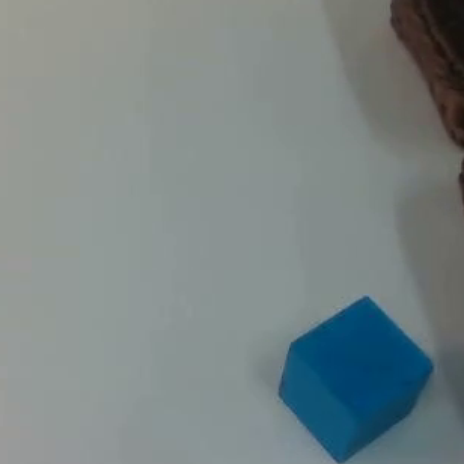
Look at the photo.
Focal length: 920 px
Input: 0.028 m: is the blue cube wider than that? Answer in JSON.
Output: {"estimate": true}
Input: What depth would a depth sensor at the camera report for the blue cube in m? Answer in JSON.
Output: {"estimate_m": 0.416}
